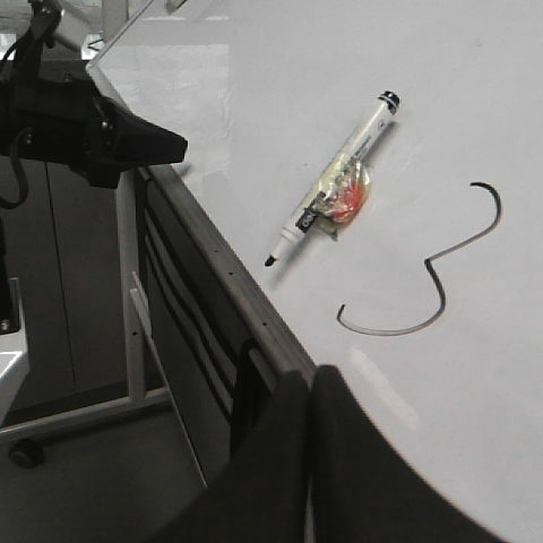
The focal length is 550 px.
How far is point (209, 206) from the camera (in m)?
0.461
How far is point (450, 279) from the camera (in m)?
0.289
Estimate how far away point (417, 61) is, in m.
0.394
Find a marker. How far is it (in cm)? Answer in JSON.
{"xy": [367, 132], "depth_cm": 35.4}
